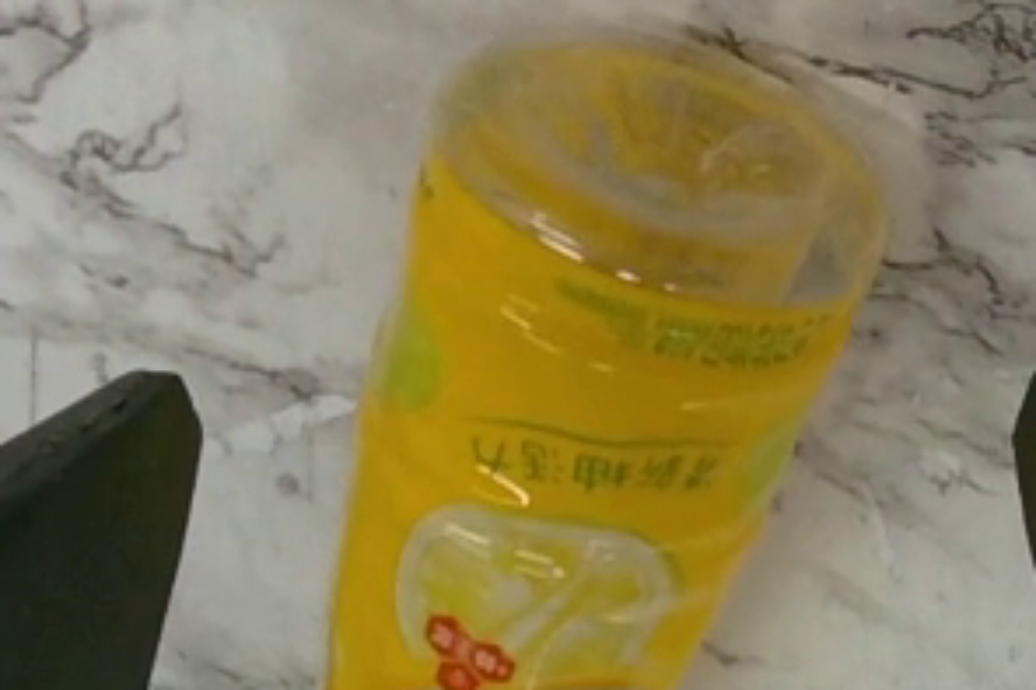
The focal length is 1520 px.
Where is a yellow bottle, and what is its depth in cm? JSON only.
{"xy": [649, 204], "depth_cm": 20.1}
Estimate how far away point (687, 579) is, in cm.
22.5
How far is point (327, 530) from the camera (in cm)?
31.6
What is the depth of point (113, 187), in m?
0.306
